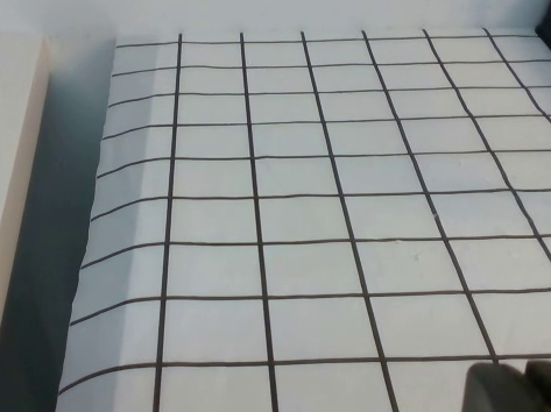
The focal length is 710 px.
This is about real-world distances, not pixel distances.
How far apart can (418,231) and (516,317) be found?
0.078 metres

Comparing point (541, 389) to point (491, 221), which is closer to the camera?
point (541, 389)

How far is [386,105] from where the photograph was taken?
53.7cm

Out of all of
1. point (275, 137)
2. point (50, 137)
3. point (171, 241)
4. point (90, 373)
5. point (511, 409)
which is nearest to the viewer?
point (511, 409)

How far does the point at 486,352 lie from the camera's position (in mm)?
362

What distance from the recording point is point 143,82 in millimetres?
546

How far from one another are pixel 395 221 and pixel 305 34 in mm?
248

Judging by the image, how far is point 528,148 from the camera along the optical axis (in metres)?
0.502

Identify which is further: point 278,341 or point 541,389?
point 278,341

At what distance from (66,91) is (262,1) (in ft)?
0.609

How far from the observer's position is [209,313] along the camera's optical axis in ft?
1.196

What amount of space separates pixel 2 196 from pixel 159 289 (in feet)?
0.381

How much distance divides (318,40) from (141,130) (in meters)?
0.200

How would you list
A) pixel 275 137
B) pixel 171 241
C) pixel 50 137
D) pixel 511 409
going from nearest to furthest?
pixel 511 409 → pixel 171 241 → pixel 275 137 → pixel 50 137

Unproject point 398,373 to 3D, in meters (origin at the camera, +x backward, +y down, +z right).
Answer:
(-0.343, 0.081, 0.060)

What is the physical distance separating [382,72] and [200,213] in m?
0.229

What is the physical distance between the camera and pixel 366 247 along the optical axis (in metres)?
0.412

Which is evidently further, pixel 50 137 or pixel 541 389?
pixel 50 137

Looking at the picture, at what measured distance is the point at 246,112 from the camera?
518 millimetres

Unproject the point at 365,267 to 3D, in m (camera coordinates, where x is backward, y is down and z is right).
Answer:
(-0.399, 0.034, 0.050)

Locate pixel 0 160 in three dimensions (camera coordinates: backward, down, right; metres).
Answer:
(-0.441, -0.029, -0.172)

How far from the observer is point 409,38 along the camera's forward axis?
24.69 inches

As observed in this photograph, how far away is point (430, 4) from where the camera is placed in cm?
62.3
